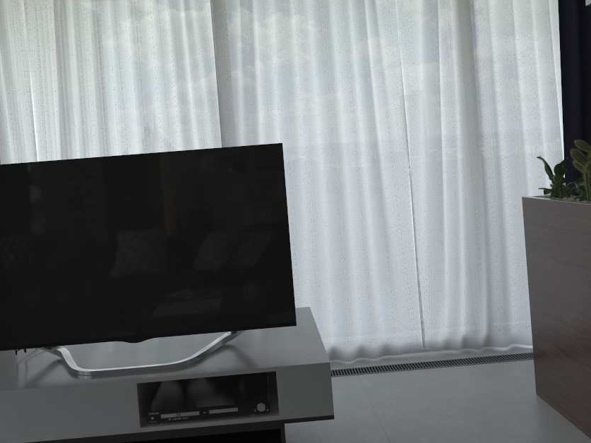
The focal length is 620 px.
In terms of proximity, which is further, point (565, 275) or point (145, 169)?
point (565, 275)

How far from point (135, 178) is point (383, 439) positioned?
1524 millimetres

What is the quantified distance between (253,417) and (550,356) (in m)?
1.48

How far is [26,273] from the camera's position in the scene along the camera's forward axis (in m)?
2.35

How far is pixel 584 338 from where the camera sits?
102 inches

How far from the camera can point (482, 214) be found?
3775 millimetres

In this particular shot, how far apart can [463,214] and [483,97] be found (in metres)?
0.71

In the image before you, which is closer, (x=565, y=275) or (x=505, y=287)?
(x=565, y=275)

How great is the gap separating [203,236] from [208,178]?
22 centimetres

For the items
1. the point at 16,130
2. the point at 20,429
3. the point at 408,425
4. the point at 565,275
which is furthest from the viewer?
the point at 16,130

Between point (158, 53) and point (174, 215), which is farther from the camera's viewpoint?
point (158, 53)

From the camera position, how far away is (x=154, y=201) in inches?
92.6

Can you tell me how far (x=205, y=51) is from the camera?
11.9 ft

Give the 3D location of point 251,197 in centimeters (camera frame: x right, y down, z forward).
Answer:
(-17, -9, 237)

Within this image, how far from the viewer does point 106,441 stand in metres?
2.21

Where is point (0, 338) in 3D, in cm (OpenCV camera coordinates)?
(-111, 44, 236)

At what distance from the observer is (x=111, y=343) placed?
2678 millimetres

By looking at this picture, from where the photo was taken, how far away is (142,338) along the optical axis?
2392mm

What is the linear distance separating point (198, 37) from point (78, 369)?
213cm

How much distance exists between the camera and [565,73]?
3685 mm

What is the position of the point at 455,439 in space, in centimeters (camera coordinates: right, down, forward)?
(67, 91, 272)

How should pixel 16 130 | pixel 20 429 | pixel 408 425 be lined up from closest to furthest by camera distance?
pixel 20 429
pixel 408 425
pixel 16 130

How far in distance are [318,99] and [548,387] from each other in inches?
76.9
